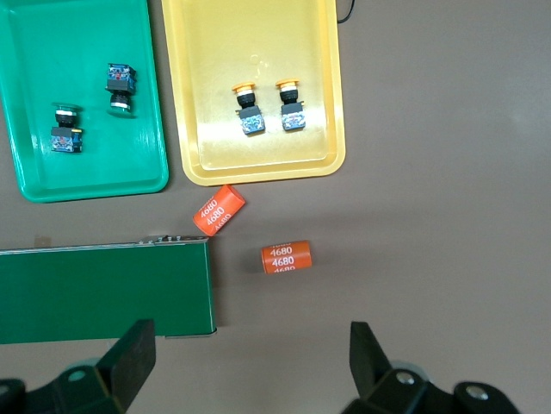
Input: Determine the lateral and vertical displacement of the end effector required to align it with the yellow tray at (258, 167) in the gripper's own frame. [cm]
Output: 1.7 cm left; 8.1 cm up
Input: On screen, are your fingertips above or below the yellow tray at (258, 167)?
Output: below
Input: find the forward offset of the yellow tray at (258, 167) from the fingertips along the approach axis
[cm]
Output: 41.1 cm
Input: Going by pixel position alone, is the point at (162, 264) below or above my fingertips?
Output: above
